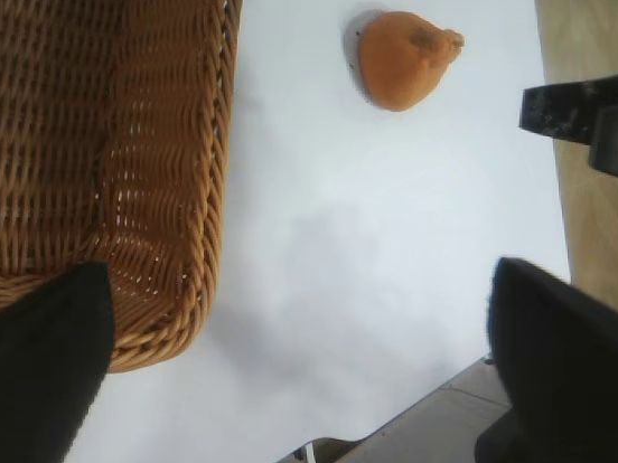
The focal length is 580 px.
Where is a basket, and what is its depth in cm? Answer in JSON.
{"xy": [90, 129], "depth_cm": 30.6}
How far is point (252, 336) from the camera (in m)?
0.393
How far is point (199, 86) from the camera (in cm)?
27.0
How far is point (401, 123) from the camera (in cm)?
50.2
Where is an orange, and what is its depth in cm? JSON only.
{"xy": [402, 55], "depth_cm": 45.3}
